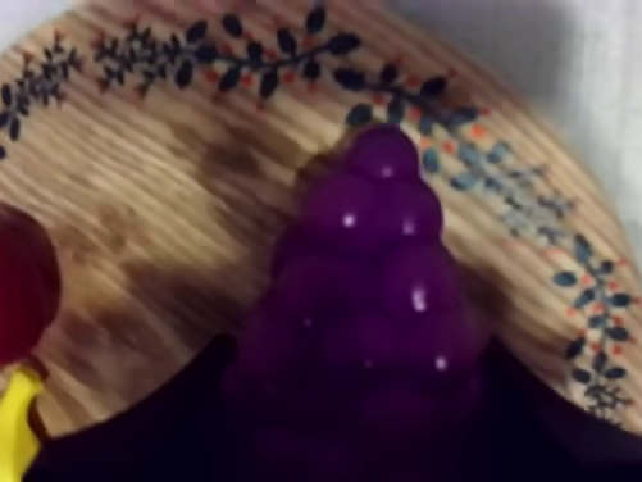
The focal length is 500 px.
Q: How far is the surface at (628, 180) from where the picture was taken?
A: Somewhere near 13.2 cm.
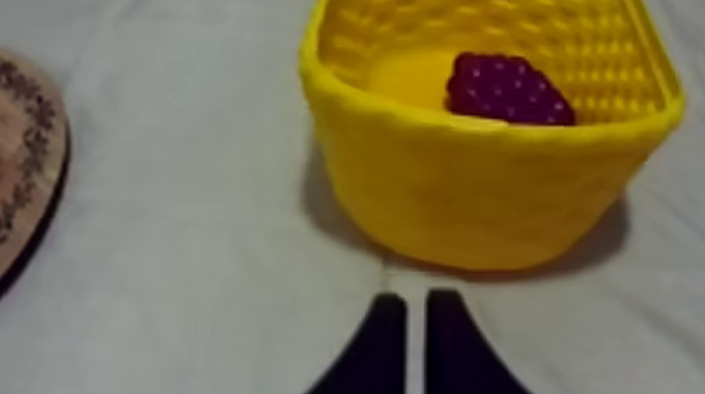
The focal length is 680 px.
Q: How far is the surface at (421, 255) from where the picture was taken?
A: Somewhere near 33.7 cm.
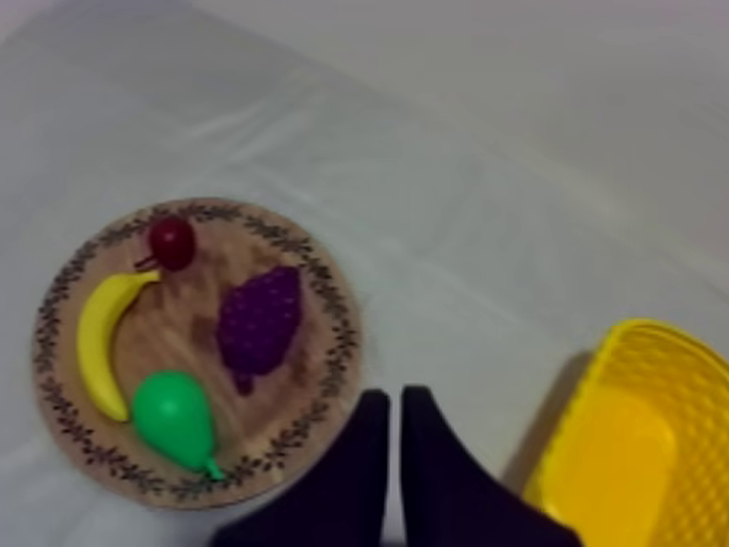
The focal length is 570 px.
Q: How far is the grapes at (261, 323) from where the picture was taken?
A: Somewhere near 44.7 cm.
